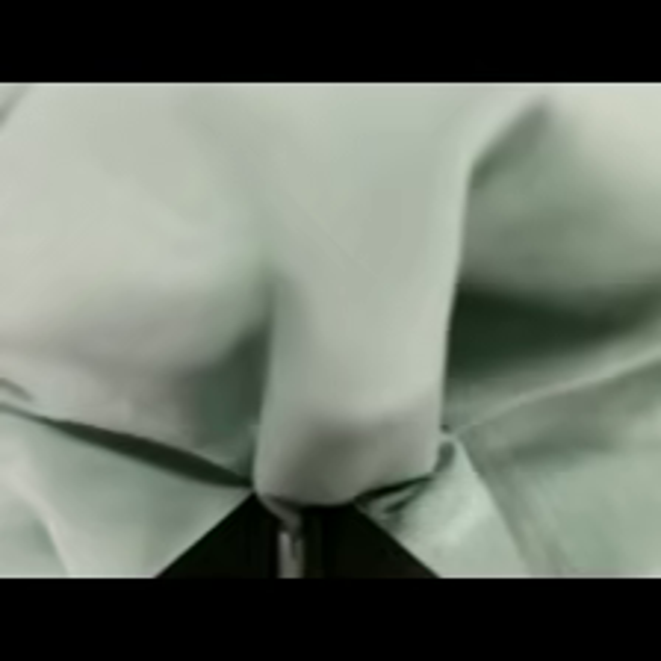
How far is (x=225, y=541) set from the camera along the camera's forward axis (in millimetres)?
147
